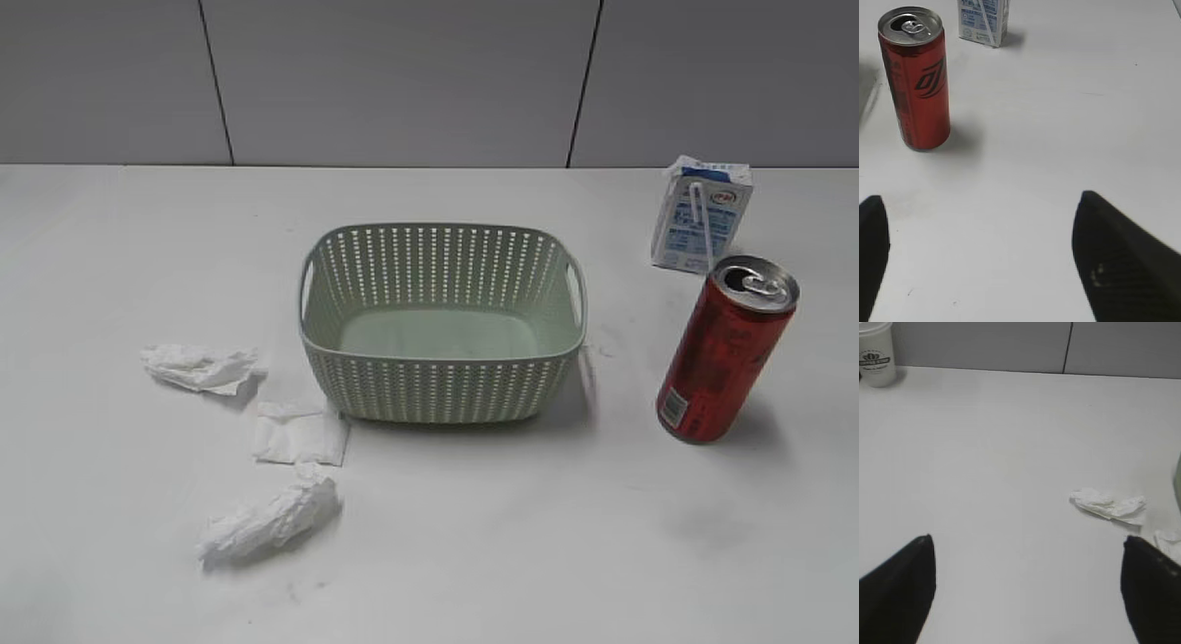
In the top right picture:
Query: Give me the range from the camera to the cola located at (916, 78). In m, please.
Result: 0.305
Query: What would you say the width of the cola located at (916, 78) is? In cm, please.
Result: 5.1
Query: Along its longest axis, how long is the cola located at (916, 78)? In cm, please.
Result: 14.0
